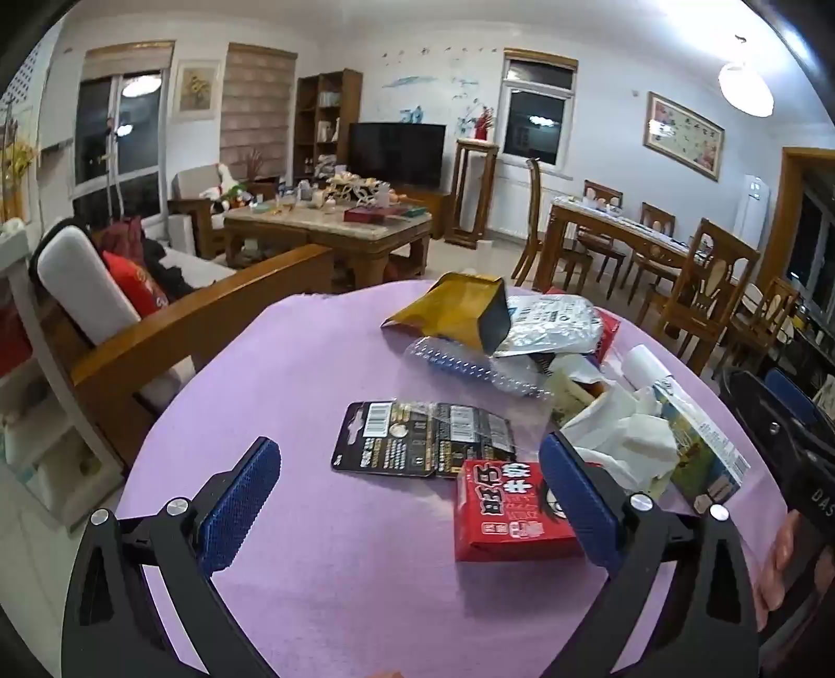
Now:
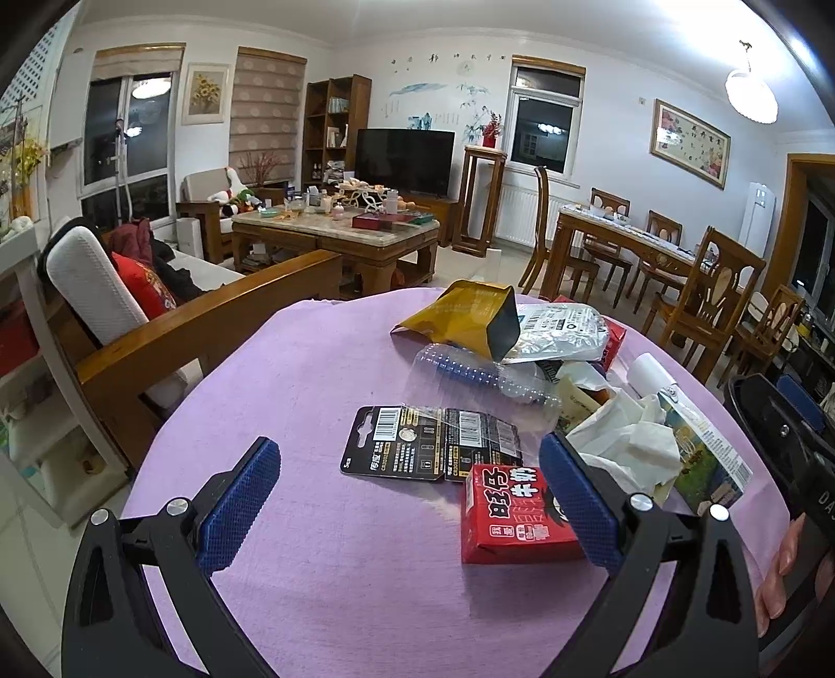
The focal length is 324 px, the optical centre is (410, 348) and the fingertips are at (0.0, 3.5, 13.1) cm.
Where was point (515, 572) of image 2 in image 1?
[510, 569]
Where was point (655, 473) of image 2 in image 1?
[651, 466]
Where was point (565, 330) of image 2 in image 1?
[558, 322]
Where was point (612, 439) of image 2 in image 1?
[607, 433]
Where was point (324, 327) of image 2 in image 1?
[315, 322]
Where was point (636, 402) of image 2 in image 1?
[631, 395]
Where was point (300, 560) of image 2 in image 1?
[293, 559]
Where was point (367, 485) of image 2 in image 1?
[358, 482]
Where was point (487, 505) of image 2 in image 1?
[479, 502]
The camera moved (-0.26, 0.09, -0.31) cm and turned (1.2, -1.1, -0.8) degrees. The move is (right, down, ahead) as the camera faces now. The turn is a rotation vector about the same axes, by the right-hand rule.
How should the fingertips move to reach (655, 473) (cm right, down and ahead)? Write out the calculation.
In image 1: (651, 466)
Lens distortion: too large to triangulate
Depth ≈ 15.1 cm
Right of the camera ≈ 15.7 cm
Down from the camera ≈ 8.0 cm
Offset = (right, down, depth) - fingertips = (15.7, 8.0, 15.1) - (0.0, 3.5, 13.1) = (15.7, 4.5, 2.0) cm
Is that point where the fingertips would close? no
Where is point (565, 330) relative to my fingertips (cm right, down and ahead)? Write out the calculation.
In image 1: (558, 322)
Lens distortion: small
With the camera's turn undone = (558, 322) rotated by (-1.2, 1.1, 0.8) degrees = (566, 331)
Shift in x = 566 - 565 = 1 px, too small to triangulate
Depth ≈ 23.3 cm
Right of the camera ≈ 12.2 cm
Down from the camera ≈ -1.4 cm
Offset = (right, down, depth) - fingertips = (12.2, -1.4, 23.3) - (0.0, 3.5, 13.1) = (12.2, -4.9, 10.2) cm
Is that point where the fingertips would close? no
